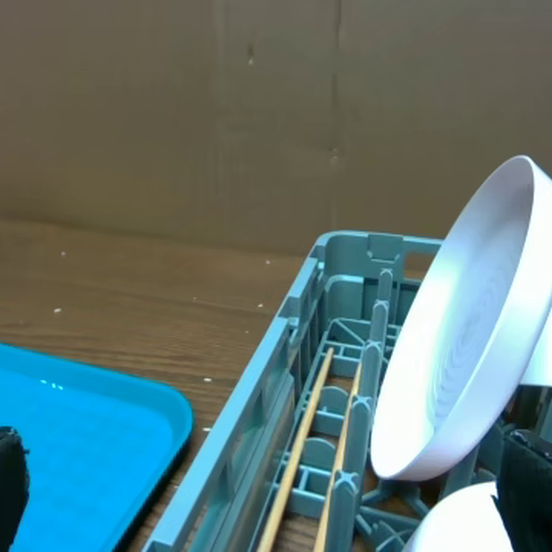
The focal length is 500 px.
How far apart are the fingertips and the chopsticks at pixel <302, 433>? 9.5 inches.
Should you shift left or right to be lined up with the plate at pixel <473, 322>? Right.
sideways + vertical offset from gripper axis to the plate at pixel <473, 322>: Right 4.8 inches, down 3.0 inches.
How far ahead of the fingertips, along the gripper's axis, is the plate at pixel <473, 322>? 7.1 inches.
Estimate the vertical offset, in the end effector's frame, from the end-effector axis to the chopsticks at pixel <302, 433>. Down 6.2 inches.
